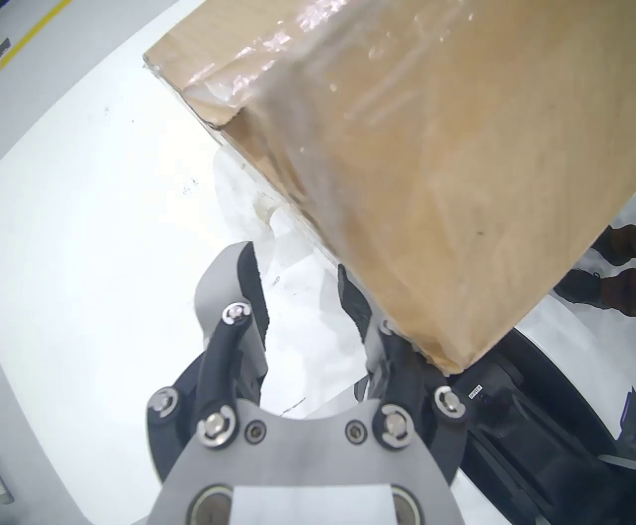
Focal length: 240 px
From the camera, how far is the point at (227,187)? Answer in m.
0.299 meters

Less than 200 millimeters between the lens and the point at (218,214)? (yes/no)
No

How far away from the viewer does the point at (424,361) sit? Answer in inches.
3.3 inches

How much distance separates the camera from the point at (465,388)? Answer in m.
0.594 meters

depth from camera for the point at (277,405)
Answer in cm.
27.5 centimeters

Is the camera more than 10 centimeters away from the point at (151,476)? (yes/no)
Yes

